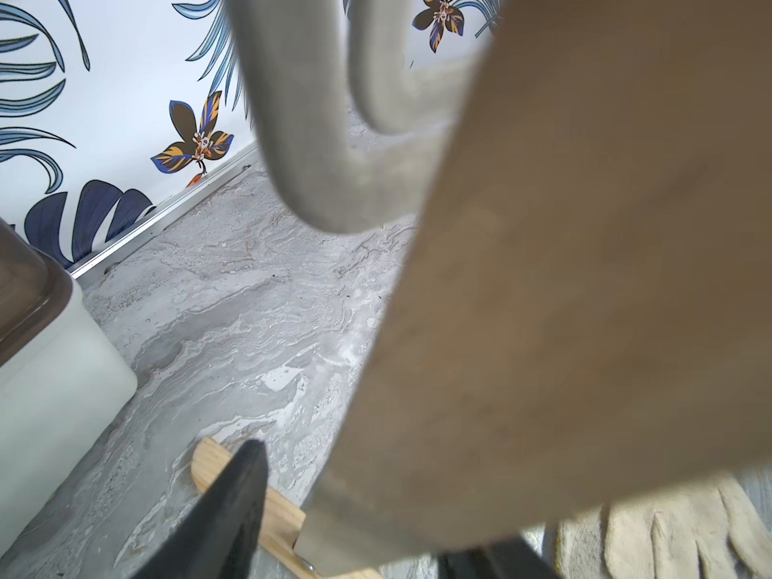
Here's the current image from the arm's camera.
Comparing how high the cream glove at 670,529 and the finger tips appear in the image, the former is lower.
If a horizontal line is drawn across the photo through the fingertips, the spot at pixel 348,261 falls above it.
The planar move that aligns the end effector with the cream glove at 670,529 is 256 mm to the right and 197 mm down.
